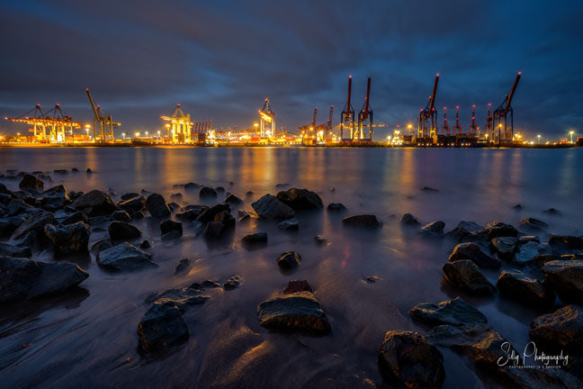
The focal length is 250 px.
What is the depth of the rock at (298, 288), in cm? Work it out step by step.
Opposite edges: (282, 291), (313, 289)
True size ≈ 32.6 cm
Apparent size = √((313 − 282)² + (291 − 289)²) = 31 px
Distance from the camera = focal length × true size ÷ apparent size = 250 × 32.6 ÷ 31 = 262.9 cm
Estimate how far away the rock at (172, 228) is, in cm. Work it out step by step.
Opposite edges: (159, 227), (182, 227)
True size ≈ 40.0 cm
Apparent size = 182 − 159 = 23 px
Distance from the camera = focal length × true size ÷ apparent size = 250 × 40.0 ÷ 23 = 434.8 cm
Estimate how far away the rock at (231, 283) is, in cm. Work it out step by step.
Opposite edges: (223, 288), (240, 278)
True size ≈ 23.0 cm
Apparent size = √((240 − 223)² + (288 − 278)²) = 20 px
Distance from the camera = focal length × true size ÷ apparent size = 250 × 23.0 ÷ 20 = 287.5 cm
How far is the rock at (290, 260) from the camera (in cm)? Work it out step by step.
Opposite edges: (277, 260), (301, 260)
True size ≈ 32.0 cm
Apparent size = 301 − 277 = 24 px
Distance from the camera = focal length × true size ÷ apparent size = 250 × 32.0 ÷ 24 = 333.3 cm
